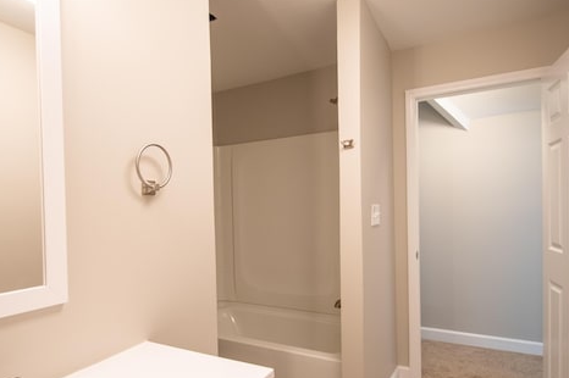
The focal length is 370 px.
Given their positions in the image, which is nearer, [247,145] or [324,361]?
[324,361]

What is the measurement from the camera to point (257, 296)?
3262 millimetres

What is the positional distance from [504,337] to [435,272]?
0.80 metres

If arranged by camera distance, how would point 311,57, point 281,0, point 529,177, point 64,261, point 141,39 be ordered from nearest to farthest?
point 64,261 → point 141,39 → point 281,0 → point 311,57 → point 529,177

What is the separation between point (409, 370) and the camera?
2.78 m

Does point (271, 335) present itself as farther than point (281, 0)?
Yes

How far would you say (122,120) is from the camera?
1.13m

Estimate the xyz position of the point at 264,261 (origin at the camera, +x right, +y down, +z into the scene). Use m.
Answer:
(-0.19, 0.66, 3.25)

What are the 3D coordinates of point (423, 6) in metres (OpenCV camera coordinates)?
(0.81, -1.08, 2.35)

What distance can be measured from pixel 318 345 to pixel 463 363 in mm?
1267

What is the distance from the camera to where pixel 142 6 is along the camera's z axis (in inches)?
48.7

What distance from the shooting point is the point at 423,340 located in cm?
372

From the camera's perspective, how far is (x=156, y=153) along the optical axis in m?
1.26

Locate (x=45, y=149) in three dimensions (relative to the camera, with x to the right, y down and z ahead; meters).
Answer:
(-0.61, -0.10, 0.89)

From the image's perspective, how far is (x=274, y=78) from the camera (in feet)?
11.1

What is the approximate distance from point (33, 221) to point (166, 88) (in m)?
0.67

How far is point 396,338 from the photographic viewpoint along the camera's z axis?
9.26 ft

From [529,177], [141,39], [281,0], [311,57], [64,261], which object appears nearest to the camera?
[64,261]

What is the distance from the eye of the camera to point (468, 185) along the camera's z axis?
12.6ft

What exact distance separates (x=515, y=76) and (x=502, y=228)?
1.65 meters

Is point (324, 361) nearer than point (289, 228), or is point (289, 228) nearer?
point (324, 361)

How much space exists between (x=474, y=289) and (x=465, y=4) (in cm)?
259

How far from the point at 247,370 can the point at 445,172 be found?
3.50m
